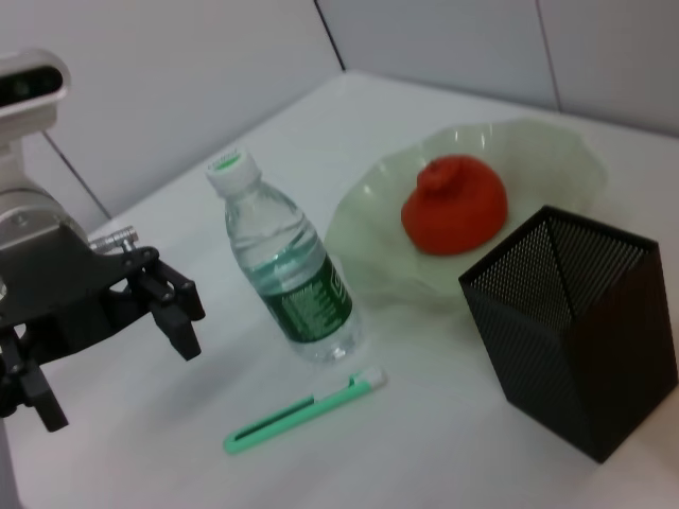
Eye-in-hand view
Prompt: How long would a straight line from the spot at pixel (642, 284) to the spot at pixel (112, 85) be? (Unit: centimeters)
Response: 72.1 cm.

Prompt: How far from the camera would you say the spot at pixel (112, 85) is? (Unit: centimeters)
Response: 83.4 cm.

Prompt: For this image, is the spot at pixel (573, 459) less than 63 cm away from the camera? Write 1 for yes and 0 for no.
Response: 1

